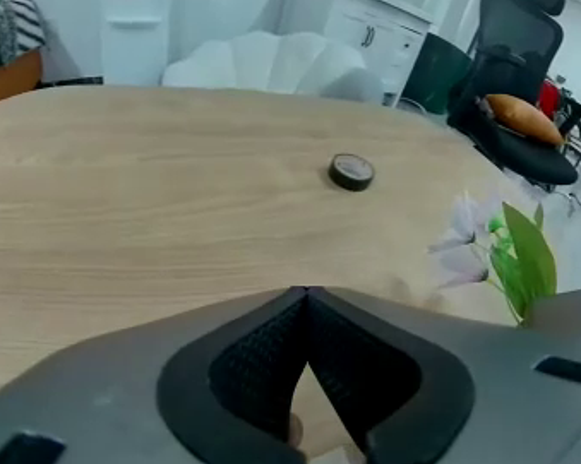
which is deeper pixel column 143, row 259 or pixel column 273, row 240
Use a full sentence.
Checking pixel column 143, row 259 against pixel column 273, row 240, the farther from the camera turns out to be pixel column 273, row 240.
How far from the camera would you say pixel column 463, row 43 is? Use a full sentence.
The distance between the lens and pixel column 463, row 43 is 99.0 inches.
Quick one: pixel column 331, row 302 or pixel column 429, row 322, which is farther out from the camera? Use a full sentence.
As for pixel column 429, row 322 and pixel column 331, row 302, the farther away is pixel column 331, row 302.
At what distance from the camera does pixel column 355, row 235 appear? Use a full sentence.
Pixel column 355, row 235 is at a depth of 10.1 inches.
